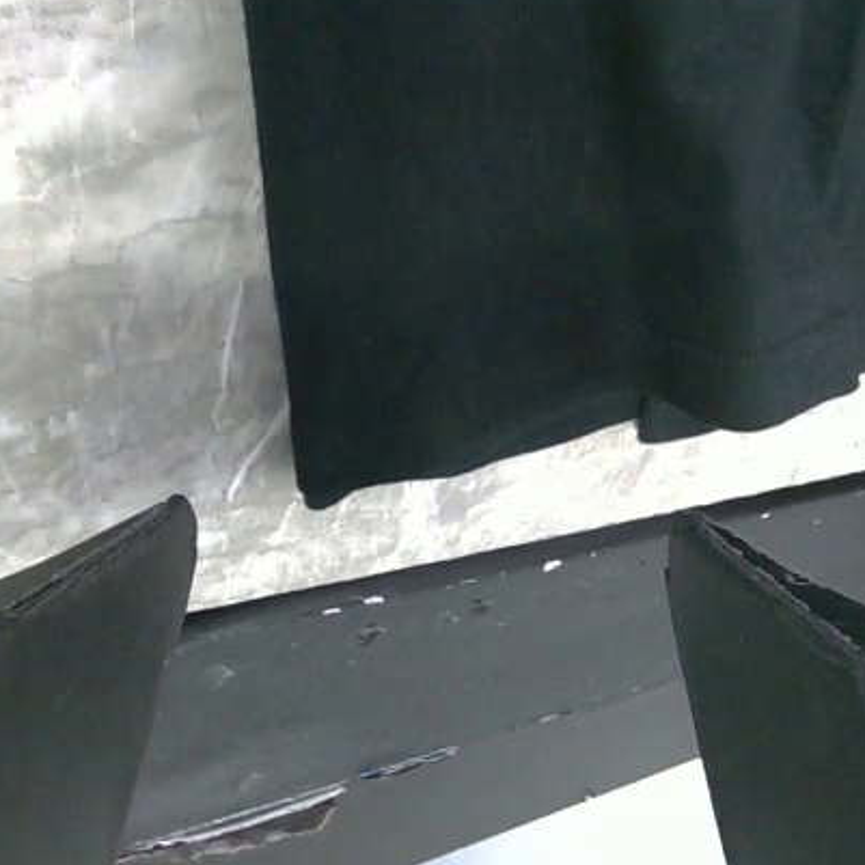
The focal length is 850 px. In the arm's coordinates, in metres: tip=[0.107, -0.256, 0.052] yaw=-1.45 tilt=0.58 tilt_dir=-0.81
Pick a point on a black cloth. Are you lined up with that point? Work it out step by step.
Black cloth: at (691, 165)
Where the gripper would land: (350, 424)
Error right in the image ≈ 0.070 m
Error up in the image ≈ 0.050 m
Image right, in the arm's axes = (cos(yaw), sin(yaw)) = (cos(-1.45), sin(-1.45)) = (0.121, -0.993)
Image up, in the arm's axes = (-sin(yaw), cos(yaw)) = (0.993, 0.121)
Move = error right × image right + error up × image up = 0.070 × (0.121, -0.993) + 0.050 × (0.993, 0.121) = (0.058, -0.063) m
Goal = tip + move = (0.107, -0.256) + (0.058, -0.063) = (0.165, -0.319) m
Length of the move = √(0.058² + (-0.063)²) = 0.086 m
Lined up (within 0.02 m)? 0.086 ≥ 0.02, so no
